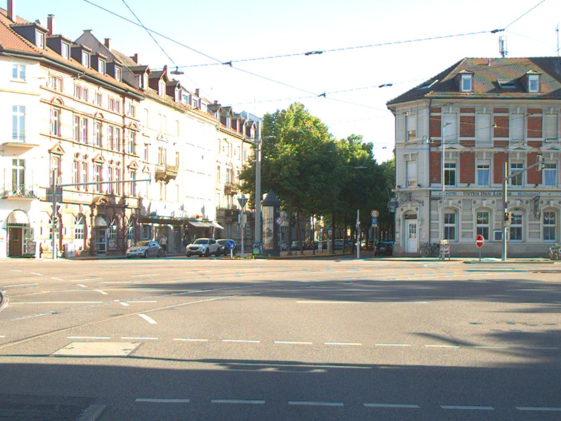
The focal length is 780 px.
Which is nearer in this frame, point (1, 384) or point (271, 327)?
point (1, 384)

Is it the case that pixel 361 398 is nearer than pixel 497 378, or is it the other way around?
pixel 361 398

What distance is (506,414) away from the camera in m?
6.78

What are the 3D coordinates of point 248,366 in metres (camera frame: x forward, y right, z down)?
(8.71, -0.36, 1.66)

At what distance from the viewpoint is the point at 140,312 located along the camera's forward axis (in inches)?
550

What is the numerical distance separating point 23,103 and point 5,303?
45141 millimetres

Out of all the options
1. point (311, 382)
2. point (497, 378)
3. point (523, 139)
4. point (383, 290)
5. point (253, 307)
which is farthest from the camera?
point (523, 139)

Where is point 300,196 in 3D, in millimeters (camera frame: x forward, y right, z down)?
(74879, 1883, -1206)

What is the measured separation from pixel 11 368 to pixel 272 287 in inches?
501

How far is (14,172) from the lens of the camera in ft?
189

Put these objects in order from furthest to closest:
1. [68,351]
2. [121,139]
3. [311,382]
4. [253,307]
[121,139] > [253,307] > [68,351] > [311,382]

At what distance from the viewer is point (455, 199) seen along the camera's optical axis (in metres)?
58.2

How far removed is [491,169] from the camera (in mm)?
58455

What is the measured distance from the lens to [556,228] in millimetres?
58769

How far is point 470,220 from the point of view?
191 ft

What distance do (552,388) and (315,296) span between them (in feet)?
33.0

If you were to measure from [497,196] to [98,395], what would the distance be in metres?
54.3

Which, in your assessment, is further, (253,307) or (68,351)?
(253,307)

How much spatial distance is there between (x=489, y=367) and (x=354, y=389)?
2.30 metres

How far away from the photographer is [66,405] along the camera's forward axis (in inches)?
258

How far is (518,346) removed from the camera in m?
10.8

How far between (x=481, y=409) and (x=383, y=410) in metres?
0.87

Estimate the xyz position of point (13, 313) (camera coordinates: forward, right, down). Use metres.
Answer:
(13.95, -4.80, 1.76)
